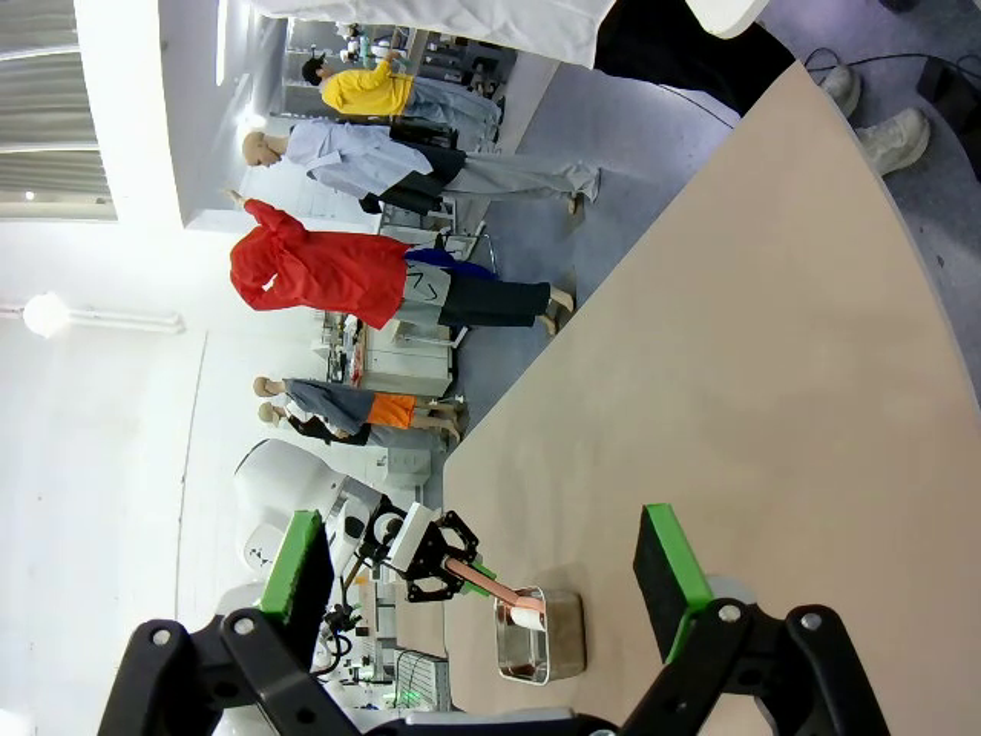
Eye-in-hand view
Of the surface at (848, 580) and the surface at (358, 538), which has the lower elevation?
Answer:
the surface at (848, 580)
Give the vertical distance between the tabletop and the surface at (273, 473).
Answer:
37.7cm
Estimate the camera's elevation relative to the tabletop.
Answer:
34.2cm
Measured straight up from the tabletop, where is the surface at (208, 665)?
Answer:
35.9cm
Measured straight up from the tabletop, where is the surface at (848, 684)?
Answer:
25.7cm
